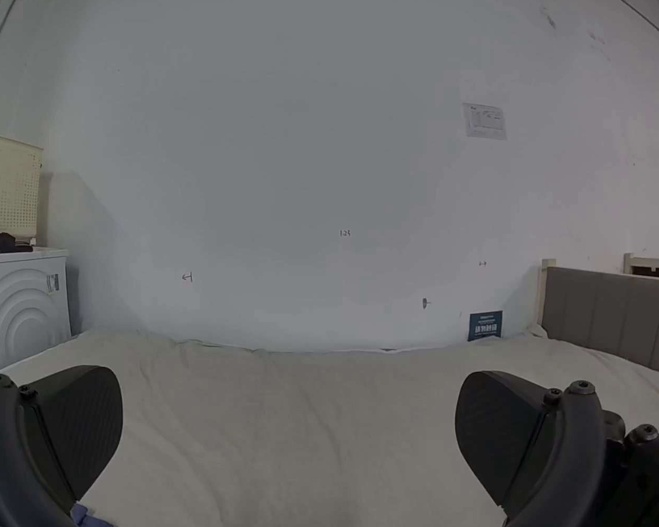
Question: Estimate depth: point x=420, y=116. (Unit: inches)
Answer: Roughly 44.9 inches.

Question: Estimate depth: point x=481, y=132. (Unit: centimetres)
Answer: It's roughly 116.3 centimetres from the lens.

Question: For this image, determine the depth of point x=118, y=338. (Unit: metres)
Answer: Looks like 0.963 metres.

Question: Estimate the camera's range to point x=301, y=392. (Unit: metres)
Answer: 0.802 metres.

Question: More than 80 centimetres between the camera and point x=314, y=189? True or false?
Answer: true

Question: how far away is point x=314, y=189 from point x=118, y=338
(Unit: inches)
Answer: About 38.9 inches apart.

